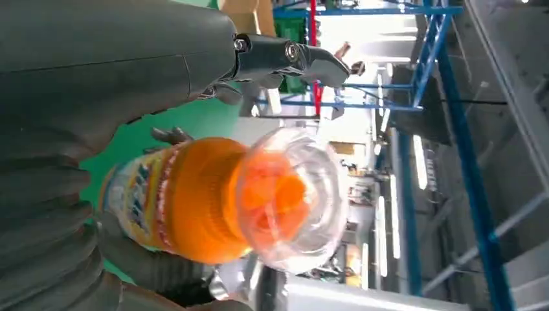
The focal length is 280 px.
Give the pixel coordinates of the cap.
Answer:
[291, 195]

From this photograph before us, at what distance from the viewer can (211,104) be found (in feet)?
2.742

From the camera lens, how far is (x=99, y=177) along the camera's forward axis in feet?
1.436

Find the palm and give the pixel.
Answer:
[65,129]
